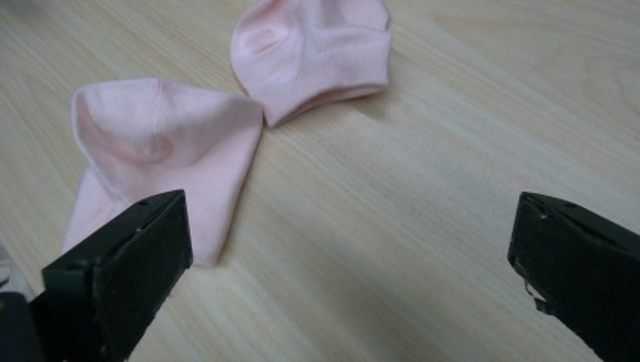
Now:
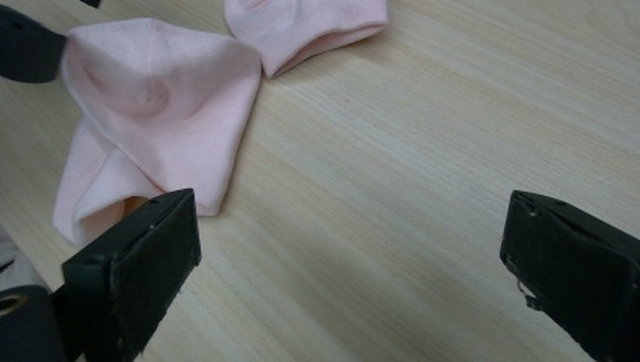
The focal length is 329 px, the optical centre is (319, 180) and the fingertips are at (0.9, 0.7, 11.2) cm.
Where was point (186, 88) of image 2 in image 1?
[189, 142]
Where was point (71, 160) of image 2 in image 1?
[78, 207]
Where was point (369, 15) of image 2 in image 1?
[370, 76]
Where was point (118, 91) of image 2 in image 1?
[124, 144]
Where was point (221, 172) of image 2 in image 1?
[220, 224]
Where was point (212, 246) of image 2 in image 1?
[208, 295]
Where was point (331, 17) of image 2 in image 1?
[333, 75]
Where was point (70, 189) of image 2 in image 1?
[76, 234]
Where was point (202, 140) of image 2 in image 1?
[203, 189]
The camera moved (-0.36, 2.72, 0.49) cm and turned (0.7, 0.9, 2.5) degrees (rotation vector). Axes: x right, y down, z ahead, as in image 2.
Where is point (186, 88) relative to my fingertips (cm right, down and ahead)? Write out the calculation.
Same point in image 1: (189, 142)
Lens distortion: small
Corrected for the turn = (189, 142) rotated by (-0.7, -0.9, -2.5) degrees = (182, 152)
Parallax in y = 152 - 88 = 64 px
Pixels from centre = 152 - 180 = -28 px
Depth = (focal length * move down - pixels from centre * move ahead) / parallax = (329 * 2.72 - (-28) * 0.49) / 64 = (894.88 - (-13.72)) / 64 = 908.6 / 64 = 14.2 cm
Right of the camera = (x - centre x) * depth / focal length = (186 - 319) * 14.2 / 329 = -5.7 cm
Down from the camera = (y - centre y) * depth / focal length = (88 - 180) * 14.2 / 329 = -4.0 cm
Offset = (right, down, depth) - fingertips = (-5.7, -4.0, 14.2) - (0.9, 0.7, 11.2) = (-6.6, -4.7, 3.0) cm
Between the fingers? no
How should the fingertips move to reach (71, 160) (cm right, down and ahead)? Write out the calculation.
Same point in image 1: (78, 207)
Lens distortion: small
Corrected for the turn = (78, 207) rotated by (-0.7, -0.9, -2.5) degrees = (71, 222)
Parallax in y = 222 - 160 = 62 px
Pixels from centre = 222 - 180 = 42 px
Depth = (focal length * move down - pixels from centre * move ahead) / parallax = (329 * 2.72 - 42 * 0.49) / 62 = (894.88 - 20.58) / 62 = 874.3 / 62 = 14.1 cm
Right of the camera = (x - centre x) * depth / focal length = (71 - 319) * 14.1 / 329 = -10.6 cm
Down from the camera = (y - centre y) * depth / focal length = (160 - 180) * 14.1 / 329 = -0.9 cm
Offset = (right, down, depth) - fingertips = (-10.6, -0.9, 14.1) - (0.9, 0.7, 11.2) = (-11.5, -1.6, 2.9) cm
Between the fingers? no
